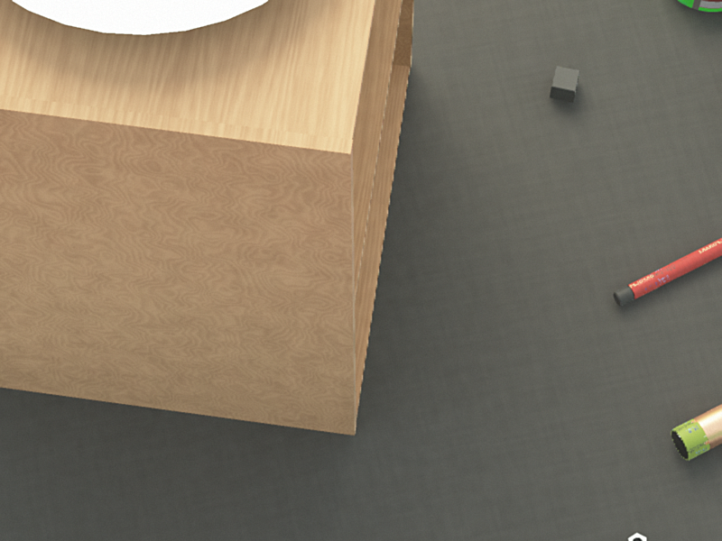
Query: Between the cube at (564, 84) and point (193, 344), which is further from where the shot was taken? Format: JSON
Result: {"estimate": "cube at (564, 84)"}
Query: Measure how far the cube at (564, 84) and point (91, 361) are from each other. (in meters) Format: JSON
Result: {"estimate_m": 0.5}
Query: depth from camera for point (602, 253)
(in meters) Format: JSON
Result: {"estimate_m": 1.6}
